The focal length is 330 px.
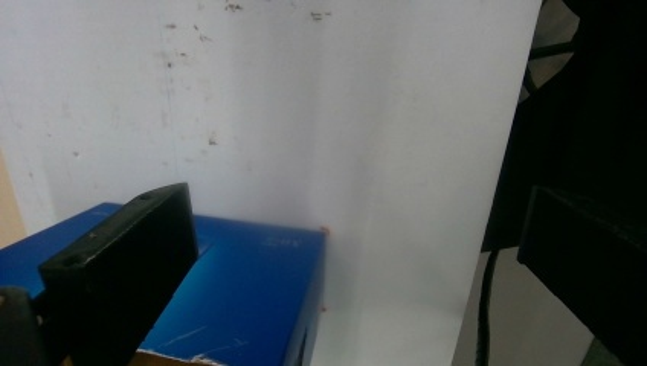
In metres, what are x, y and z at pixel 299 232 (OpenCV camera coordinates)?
(-0.021, 0.048, 0.316)

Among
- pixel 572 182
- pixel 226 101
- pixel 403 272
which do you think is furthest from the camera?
pixel 572 182

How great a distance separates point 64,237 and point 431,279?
331mm

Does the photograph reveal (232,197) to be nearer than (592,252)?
No

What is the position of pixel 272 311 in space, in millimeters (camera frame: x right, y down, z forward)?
(-32, 84, 214)

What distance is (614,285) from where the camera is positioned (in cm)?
6.6

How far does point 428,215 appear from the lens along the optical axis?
0.982ft

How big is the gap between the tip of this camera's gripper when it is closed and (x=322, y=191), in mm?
195

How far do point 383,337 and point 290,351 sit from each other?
7.45 inches

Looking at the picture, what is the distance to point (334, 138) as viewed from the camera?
0.289m

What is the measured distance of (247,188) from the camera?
319mm

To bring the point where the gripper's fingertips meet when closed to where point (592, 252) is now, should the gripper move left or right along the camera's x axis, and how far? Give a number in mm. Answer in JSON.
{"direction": "right", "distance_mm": 48}

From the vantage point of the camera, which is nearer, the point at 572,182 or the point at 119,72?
the point at 119,72

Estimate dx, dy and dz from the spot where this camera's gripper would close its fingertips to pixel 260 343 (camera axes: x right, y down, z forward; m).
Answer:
(-0.046, 0.086, 0.077)

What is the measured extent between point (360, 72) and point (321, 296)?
0.218 m

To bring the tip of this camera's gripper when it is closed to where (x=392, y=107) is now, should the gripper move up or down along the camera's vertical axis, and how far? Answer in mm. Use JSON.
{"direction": "up", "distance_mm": 69}

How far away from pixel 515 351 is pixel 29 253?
1.304m

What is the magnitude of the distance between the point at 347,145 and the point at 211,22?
15.3 centimetres

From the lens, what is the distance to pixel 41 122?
33.3 cm

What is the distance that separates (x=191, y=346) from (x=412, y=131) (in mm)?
221

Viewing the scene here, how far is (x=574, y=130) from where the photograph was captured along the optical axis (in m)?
0.381

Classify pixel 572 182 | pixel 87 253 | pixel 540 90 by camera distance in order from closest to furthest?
pixel 87 253 → pixel 572 182 → pixel 540 90

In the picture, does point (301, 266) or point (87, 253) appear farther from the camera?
point (301, 266)

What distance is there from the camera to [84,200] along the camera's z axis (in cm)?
35.7

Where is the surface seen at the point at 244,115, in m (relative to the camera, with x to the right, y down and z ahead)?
(-0.069, -0.060, 0.295)

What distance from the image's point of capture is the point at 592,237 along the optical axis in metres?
0.070

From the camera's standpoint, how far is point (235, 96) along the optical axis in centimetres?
29.1
